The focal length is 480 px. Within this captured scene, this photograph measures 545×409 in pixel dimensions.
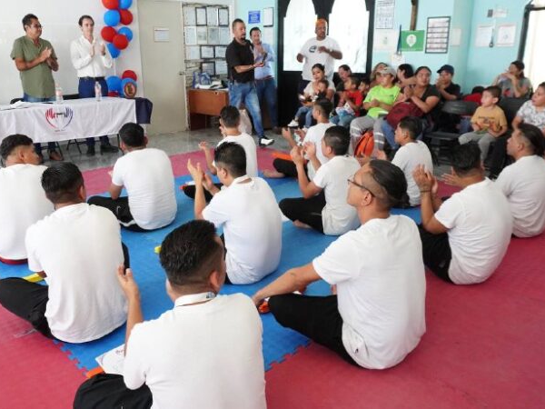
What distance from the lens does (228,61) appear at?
749 centimetres

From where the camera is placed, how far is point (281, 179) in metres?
5.66

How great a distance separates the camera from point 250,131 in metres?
8.29

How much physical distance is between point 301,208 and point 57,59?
5.15m

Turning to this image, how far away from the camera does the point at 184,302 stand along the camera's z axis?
145cm

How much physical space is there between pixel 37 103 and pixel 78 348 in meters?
4.67

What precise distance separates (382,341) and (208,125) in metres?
7.78

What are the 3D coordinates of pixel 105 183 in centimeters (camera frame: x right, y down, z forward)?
(-194, -25, 549)

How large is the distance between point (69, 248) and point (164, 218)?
1885 mm

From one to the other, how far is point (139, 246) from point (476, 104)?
4.64 meters

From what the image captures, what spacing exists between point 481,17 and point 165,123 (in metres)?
5.43

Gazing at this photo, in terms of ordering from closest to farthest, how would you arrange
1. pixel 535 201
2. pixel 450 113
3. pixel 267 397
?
1. pixel 267 397
2. pixel 535 201
3. pixel 450 113

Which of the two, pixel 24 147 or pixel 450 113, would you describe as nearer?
pixel 24 147

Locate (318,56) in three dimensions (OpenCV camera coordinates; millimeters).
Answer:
(743, -2404, 7808)

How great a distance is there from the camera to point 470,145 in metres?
2.97

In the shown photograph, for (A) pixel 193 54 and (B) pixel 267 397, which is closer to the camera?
(B) pixel 267 397

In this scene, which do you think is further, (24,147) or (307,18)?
(307,18)

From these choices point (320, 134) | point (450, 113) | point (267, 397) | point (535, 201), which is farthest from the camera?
point (450, 113)

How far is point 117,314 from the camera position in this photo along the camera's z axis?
98.3 inches

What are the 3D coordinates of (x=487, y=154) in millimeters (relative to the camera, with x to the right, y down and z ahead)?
(2599, -600, 5889)

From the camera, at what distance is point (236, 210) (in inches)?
111

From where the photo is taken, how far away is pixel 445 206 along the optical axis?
2925 mm

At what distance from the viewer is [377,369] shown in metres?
2.31
